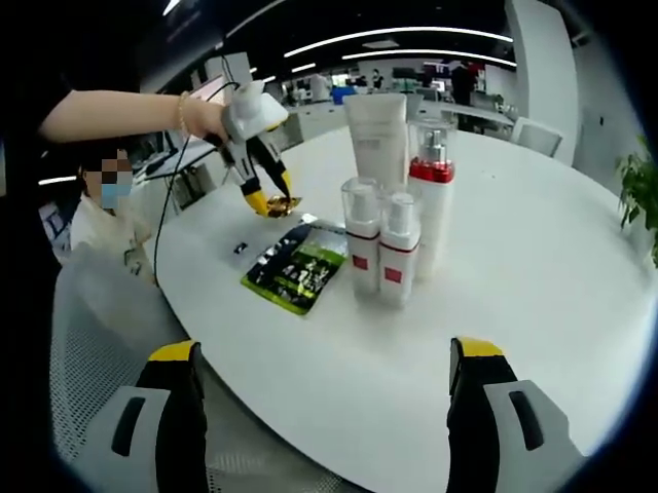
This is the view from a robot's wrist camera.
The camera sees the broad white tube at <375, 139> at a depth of 173 mm.
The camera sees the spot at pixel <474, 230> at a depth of 272 mm.
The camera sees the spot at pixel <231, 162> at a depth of 281 mm.
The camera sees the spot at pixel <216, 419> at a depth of 144 mm.
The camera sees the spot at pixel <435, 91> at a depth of 2683 mm.
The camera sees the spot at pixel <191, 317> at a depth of 240 mm.
